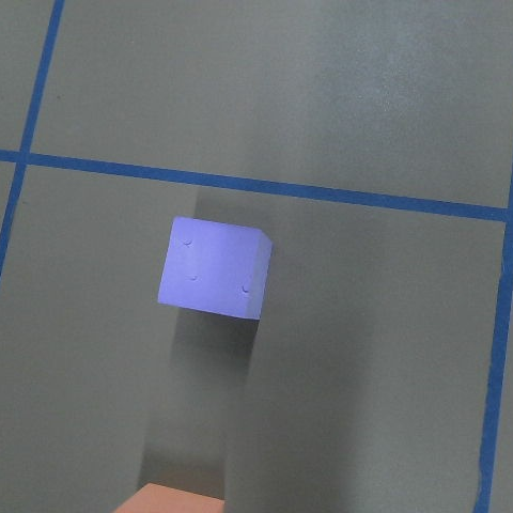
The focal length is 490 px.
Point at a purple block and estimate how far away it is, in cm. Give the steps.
Position in the image: (217, 261)
Edges: (208, 311), (222, 223)
Size in pixels = sqrt((222 - 208)^2 + (311 - 223)^2) = 89 px
Real size: about 5.9 cm
Depth = focal length * real size / size in pixels = 490 * 5.9 / 89 = 32.5 cm
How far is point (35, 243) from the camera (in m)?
0.414
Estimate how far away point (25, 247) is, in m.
0.415
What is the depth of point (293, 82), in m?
0.400
